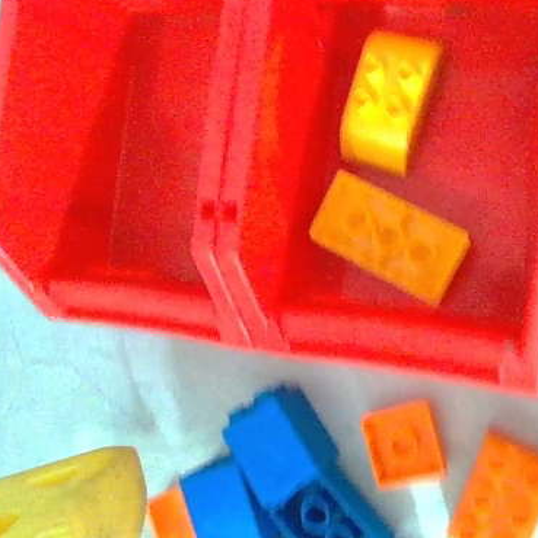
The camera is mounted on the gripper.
- If the robot shifts sideways to the camera's left, does it go toward or away from the three-bin red plastic tray @ 180,45?
- Toward.
- Hooking the three-bin red plastic tray @ 180,45 and towing it rightward across the picture would take it which way, toward the centre or away from the centre?
- Toward the centre.
